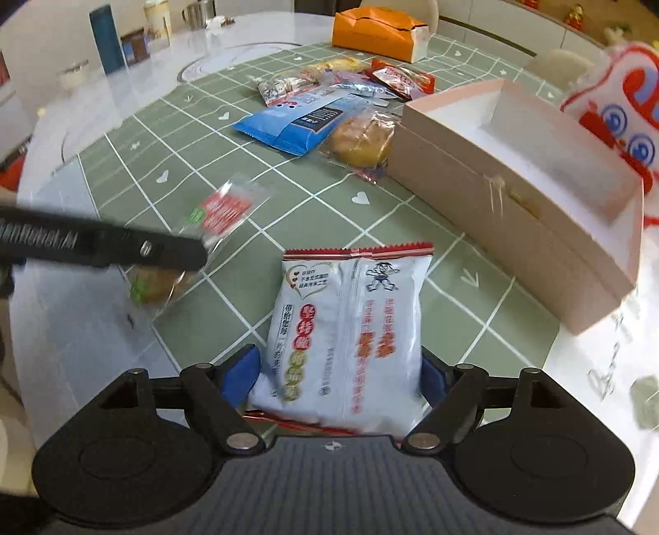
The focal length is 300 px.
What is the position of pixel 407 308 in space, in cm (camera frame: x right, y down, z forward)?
(3.1, 1.3, 12.6)

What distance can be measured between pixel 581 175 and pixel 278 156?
0.32 m

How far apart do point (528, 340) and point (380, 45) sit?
490 mm

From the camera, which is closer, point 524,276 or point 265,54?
point 524,276

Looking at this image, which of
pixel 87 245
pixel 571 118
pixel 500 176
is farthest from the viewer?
pixel 571 118

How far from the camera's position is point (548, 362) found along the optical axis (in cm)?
15.5

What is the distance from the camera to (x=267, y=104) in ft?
1.00

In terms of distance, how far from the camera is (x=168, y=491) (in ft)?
0.12

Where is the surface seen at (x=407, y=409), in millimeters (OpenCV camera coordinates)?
(28, 51, 108)

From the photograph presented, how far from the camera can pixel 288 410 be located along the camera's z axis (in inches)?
4.52

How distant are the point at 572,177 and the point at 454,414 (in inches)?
13.06

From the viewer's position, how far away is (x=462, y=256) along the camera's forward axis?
196 mm

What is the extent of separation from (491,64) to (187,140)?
1.823 ft

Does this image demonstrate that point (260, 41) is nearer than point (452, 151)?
No

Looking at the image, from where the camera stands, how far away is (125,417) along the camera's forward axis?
0.05 metres

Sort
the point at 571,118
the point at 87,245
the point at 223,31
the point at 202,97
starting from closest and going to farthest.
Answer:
the point at 87,245, the point at 571,118, the point at 202,97, the point at 223,31

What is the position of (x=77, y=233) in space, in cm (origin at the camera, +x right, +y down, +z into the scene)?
(-10.4, -1.8, 9.0)

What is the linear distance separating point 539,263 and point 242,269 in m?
0.20

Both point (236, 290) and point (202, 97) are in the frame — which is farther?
point (202, 97)

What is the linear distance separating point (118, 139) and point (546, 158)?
1.703ft

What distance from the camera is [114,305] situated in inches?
6.78

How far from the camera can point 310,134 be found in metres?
0.25

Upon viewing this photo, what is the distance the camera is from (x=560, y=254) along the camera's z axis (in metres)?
0.15
